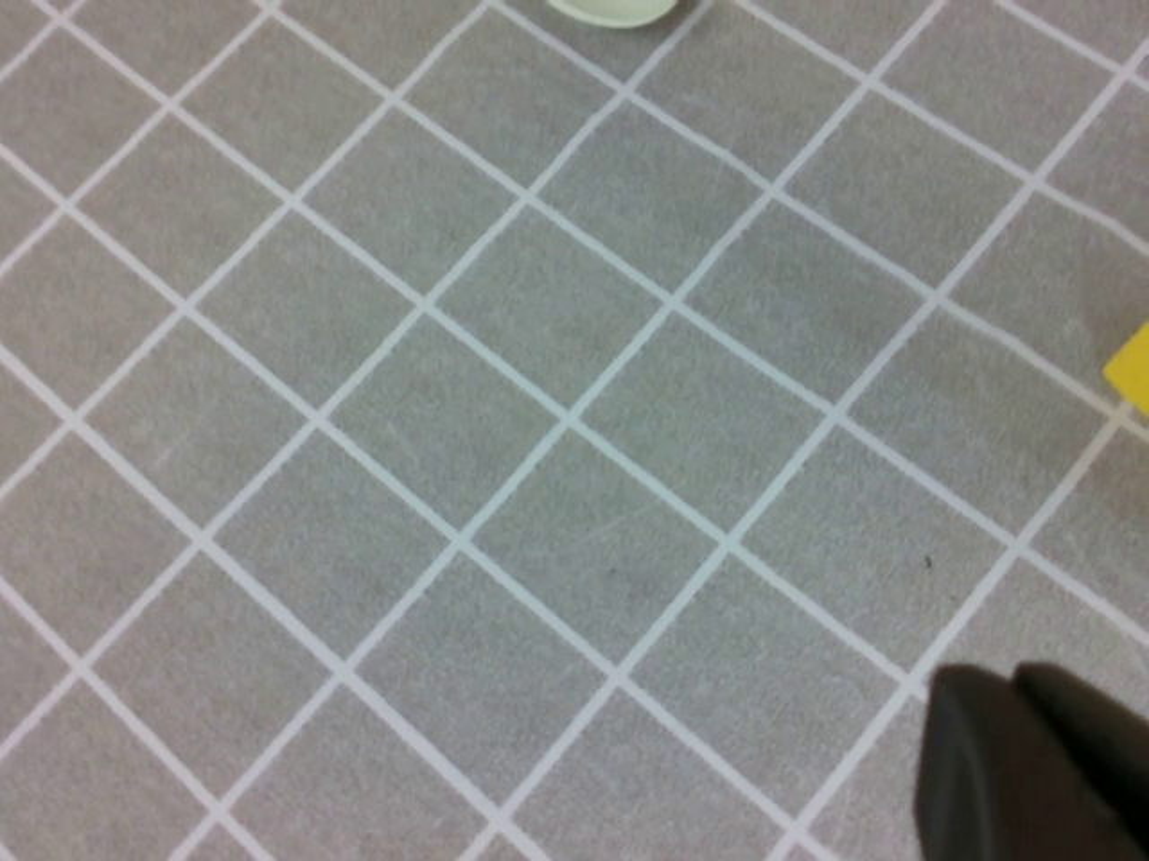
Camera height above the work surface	243 mm
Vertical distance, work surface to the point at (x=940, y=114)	0 mm
